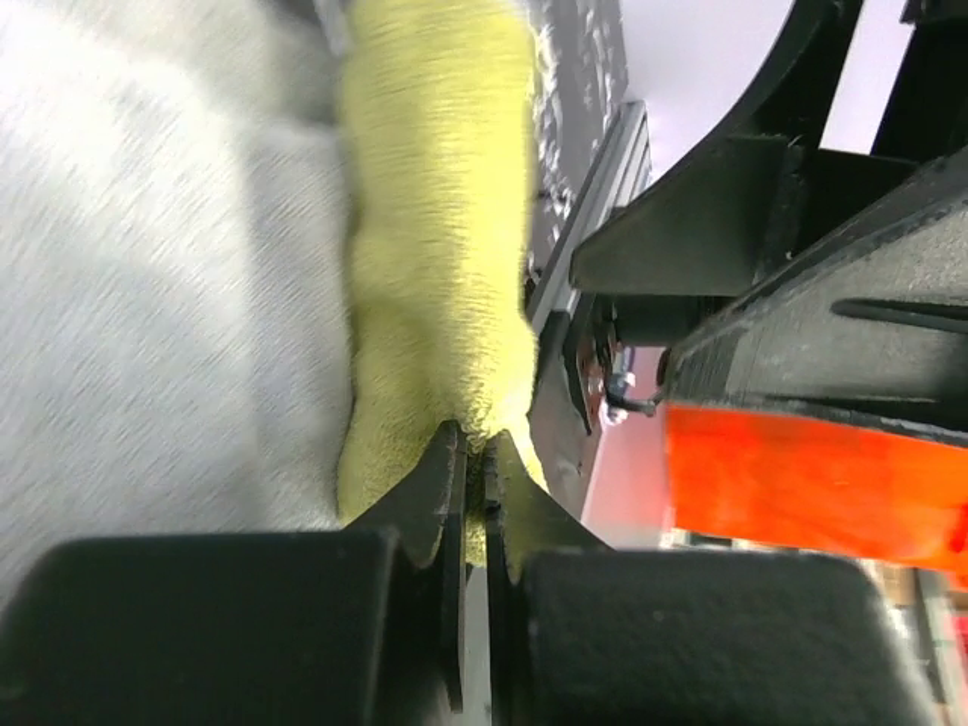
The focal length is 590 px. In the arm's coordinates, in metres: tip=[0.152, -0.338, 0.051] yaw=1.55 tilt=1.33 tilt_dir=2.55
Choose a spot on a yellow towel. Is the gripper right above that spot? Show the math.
Yellow towel: at (439, 83)
Where the gripper would land: (346, 441)
Gap right in the picture ≈ -0.035 m, ignoring height (the point only appears right of the landing spot because of the viewpoint)
Gap up in the picture ≈ 0.076 m
Picture right, in the arm's axes = (cos(yaw), sin(yaw)) = (cos(1.55), sin(1.55)) = (0.021, 1.000)
Picture up, in the arm's axes = (-sin(yaw), cos(yaw)) = (-1.000, 0.021)
Move = gap right × picture right + gap up × picture up = -0.035 × (0.021, 1.000) + 0.076 × (-1.000, 0.021) = (-0.077, -0.033) m
Goal = tip + move = (0.152, -0.338) + (-0.077, -0.033) = (0.075, -0.371) m
Length of the move = √((-0.077)² + (-0.033)²) = 0.084 m
Lined up (within 0.02 m)? 0.084 ≥ 0.02, so no
